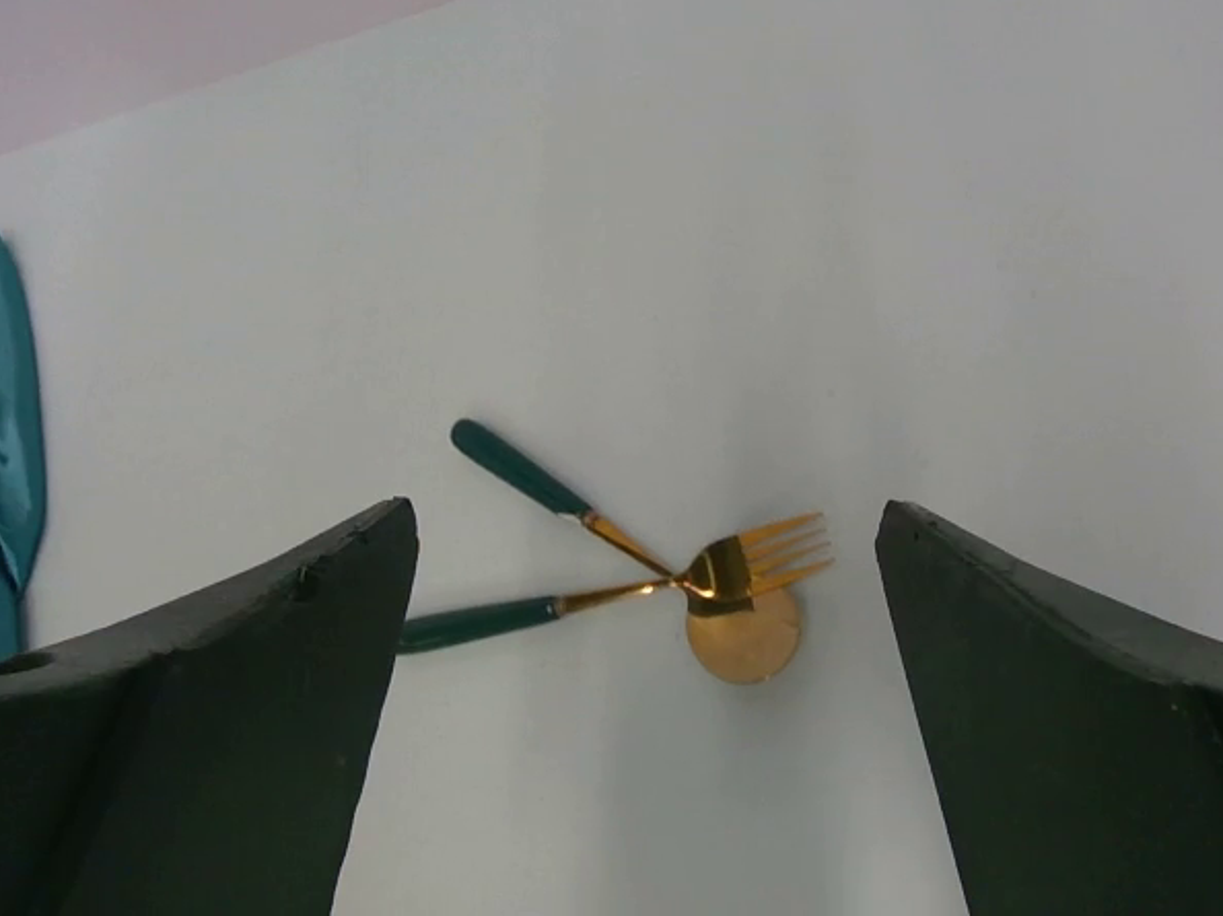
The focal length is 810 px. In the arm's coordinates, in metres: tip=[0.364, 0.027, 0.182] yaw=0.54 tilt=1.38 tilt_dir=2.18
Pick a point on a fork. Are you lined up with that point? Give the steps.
Fork: at (766, 552)
Spot straight below the gripper: (800, 676)
Error right in the picture ≈ -0.007 m
Error up in the picture ≈ 0.044 m
Picture right, in the arm's axes = (cos(yaw), sin(yaw)) = (cos(0.54), sin(0.54)) = (0.858, 0.514)
Picture up, in the arm's axes = (-sin(yaw), cos(yaw)) = (-0.514, 0.858)
Move = error right × picture right + error up × picture up = -0.007 × (0.858, 0.514) + 0.044 × (-0.514, 0.858) = (-0.029, 0.034) m
New position = tip + move = (0.364, 0.027) + (-0.029, 0.034) = (0.335, 0.061) m
Distance to move = √((-0.029)² + 0.034²) = 0.045 m
Lined up (within 0.02 m)? 0.045 ≥ 0.02, so no
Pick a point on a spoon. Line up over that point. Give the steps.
Spoon: at (744, 639)
Spot straight below the gripper: (800, 676)
Error right in the picture ≈ -0.016 m
Error up in the picture ≈ 0.011 m
Picture right, in the arm's axes = (cos(yaw), sin(yaw)) = (cos(0.54), sin(0.54)) = (0.858, 0.514)
Picture up, in the arm's axes = (-sin(yaw), cos(yaw)) = (-0.514, 0.858)
Move = error right × picture right + error up × picture up = -0.016 × (0.858, 0.514) + 0.011 × (-0.514, 0.858) = (-0.019, 0.001) m
New position = tip + move = (0.364, 0.027) + (-0.019, 0.001) = (0.345, 0.028) m
Distance to move = √((-0.019)² + 0.001²) = 0.019 m
Already lined up (within 0.02 m)? 0.019 < 0.02, so yes
